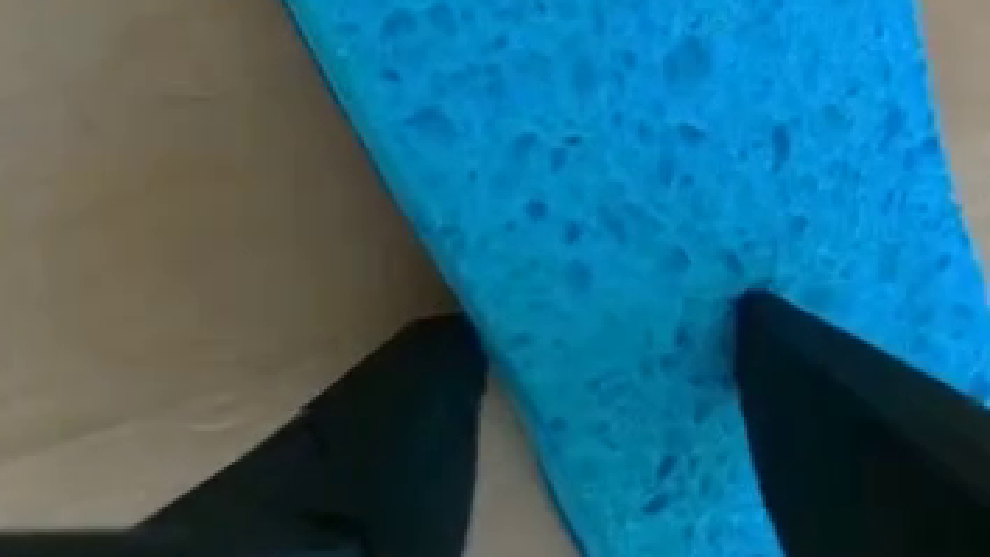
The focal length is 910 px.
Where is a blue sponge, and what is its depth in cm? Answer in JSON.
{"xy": [599, 1], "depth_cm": 8.4}
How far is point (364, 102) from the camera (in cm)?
7.9
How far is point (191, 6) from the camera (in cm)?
7.6
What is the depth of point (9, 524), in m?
0.082
